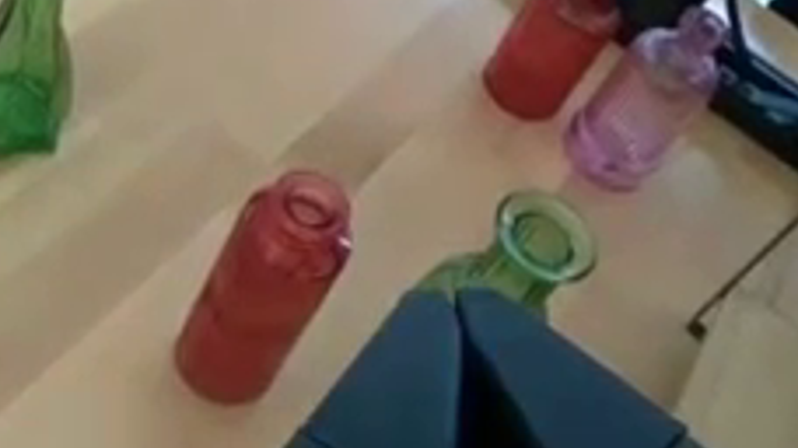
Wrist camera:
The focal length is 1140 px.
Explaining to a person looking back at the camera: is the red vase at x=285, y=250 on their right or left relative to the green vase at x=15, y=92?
left
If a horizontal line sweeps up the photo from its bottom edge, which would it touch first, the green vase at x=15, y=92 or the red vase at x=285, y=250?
the red vase
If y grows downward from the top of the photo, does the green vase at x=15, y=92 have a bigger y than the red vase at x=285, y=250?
no
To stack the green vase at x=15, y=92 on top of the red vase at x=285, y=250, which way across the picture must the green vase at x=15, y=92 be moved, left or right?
right
